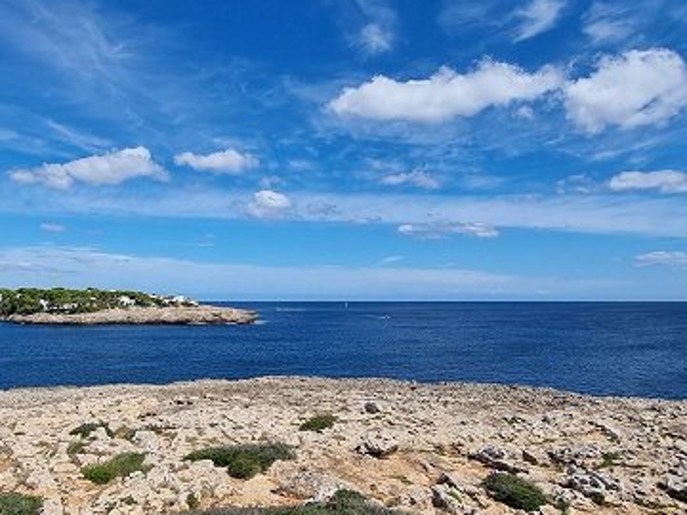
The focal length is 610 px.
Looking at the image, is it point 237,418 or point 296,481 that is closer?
point 296,481

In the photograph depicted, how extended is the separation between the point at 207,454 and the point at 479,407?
24.9m

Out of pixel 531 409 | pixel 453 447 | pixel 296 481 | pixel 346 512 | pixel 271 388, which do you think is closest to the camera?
pixel 346 512

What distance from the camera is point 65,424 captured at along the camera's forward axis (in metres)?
29.3

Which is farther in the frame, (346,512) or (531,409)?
(531,409)

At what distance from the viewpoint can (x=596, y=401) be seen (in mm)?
48566

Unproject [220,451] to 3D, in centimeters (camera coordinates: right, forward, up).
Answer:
(-504, 2405, -782)

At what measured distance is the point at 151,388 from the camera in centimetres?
5074

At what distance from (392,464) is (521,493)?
18.4ft

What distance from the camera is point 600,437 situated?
32678mm

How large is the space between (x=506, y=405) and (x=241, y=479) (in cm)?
2890

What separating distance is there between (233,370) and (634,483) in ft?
188

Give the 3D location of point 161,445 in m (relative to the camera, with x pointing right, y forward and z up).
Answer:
(-7.89, 25.35, -8.12)

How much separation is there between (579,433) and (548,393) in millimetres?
21077

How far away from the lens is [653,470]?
26.4 m

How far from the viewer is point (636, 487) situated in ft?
76.8

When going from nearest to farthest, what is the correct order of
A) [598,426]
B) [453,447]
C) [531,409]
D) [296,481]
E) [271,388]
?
1. [296,481]
2. [453,447]
3. [598,426]
4. [531,409]
5. [271,388]

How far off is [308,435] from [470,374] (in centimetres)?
4828

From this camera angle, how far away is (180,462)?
22989 mm

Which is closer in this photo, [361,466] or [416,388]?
[361,466]

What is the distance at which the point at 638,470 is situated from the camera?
26.5 m

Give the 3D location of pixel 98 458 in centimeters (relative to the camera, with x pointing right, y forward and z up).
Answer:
(-969, 2294, -799)

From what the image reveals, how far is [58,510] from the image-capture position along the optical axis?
17084 mm
